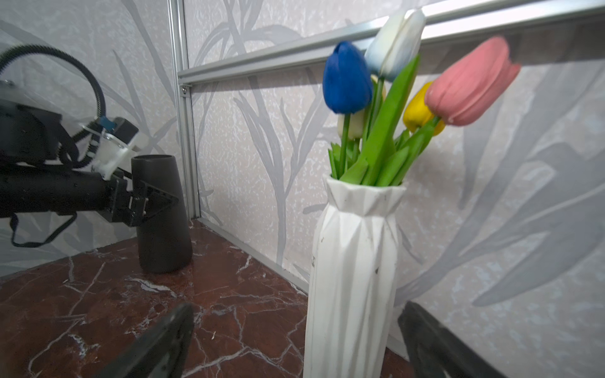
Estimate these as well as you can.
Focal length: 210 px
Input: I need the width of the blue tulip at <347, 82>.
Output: 3.2 centimetres
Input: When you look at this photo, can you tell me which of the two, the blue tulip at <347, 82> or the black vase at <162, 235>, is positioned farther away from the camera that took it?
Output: the black vase
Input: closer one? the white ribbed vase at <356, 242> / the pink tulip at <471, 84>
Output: the pink tulip
